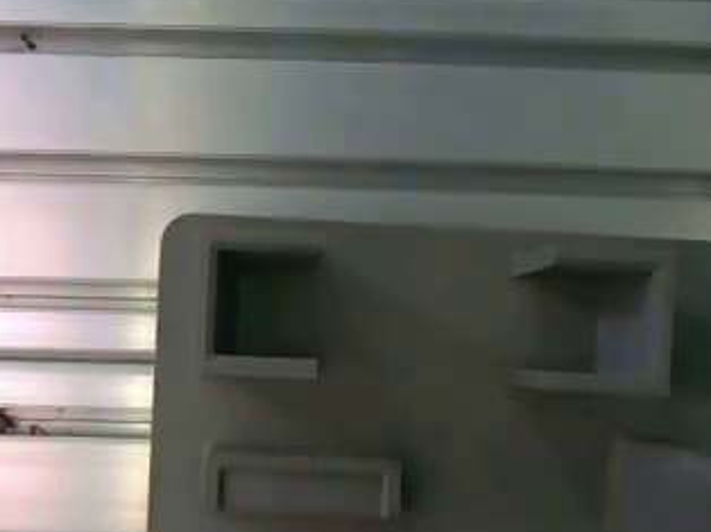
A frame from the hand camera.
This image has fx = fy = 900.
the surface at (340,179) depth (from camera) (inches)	11.3
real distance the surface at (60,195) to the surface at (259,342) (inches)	3.1
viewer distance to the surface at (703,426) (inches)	11.2
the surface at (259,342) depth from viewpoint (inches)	10.7
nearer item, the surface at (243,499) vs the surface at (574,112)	surface at (243,499)
